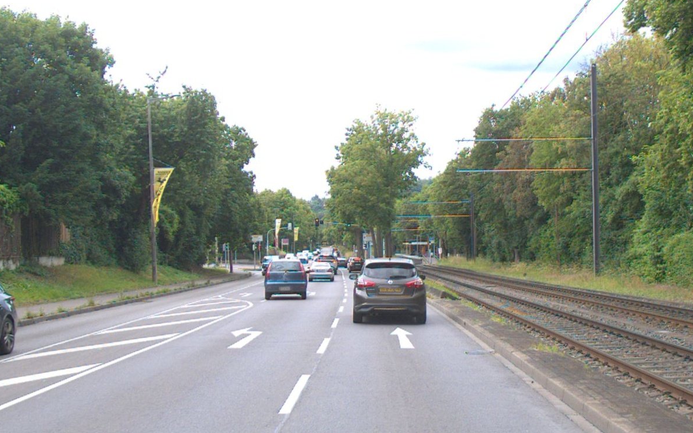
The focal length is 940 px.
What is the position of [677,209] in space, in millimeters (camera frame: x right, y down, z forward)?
(14147, -288, 39592)

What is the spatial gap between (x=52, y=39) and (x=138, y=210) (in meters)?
17.8

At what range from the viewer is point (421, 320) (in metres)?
22.0

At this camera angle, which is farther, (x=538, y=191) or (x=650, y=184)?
(x=538, y=191)

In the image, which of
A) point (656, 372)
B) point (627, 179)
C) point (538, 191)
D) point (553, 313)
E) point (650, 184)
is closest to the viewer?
point (656, 372)

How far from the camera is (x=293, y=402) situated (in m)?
10.1

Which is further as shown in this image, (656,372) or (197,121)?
(197,121)

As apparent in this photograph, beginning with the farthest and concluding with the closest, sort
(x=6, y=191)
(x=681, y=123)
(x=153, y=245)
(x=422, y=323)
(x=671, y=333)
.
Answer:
(x=153, y=245) > (x=6, y=191) > (x=681, y=123) > (x=422, y=323) > (x=671, y=333)

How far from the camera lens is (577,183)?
55.5 metres

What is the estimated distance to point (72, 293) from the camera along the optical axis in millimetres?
39818

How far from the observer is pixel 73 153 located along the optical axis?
145ft

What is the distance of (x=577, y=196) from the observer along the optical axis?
54629 mm

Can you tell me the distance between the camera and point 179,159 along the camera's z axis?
62122 millimetres

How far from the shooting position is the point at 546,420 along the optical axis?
887 centimetres

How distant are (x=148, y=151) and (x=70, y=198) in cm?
1760

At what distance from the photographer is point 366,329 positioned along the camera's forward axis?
68.6 ft

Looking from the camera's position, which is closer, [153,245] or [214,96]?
[214,96]

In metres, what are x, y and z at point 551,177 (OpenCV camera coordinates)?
(13.22, -2.36, 60.17)

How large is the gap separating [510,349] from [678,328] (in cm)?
760

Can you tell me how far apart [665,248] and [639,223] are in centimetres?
796

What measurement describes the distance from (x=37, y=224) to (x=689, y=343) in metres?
36.8

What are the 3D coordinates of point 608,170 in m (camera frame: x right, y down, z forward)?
(14.71, -2.48, 52.28)

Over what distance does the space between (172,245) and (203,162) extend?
688 inches
